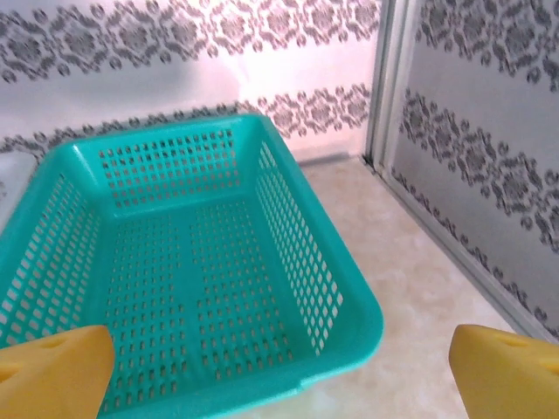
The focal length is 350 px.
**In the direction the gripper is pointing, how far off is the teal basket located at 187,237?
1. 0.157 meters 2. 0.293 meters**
2

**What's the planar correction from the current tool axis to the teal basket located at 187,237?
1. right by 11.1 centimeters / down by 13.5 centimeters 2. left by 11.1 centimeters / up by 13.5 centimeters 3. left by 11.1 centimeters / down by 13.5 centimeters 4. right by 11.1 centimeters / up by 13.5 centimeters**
3

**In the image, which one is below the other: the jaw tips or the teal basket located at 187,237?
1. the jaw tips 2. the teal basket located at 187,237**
1

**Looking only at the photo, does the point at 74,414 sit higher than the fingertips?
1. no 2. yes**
1

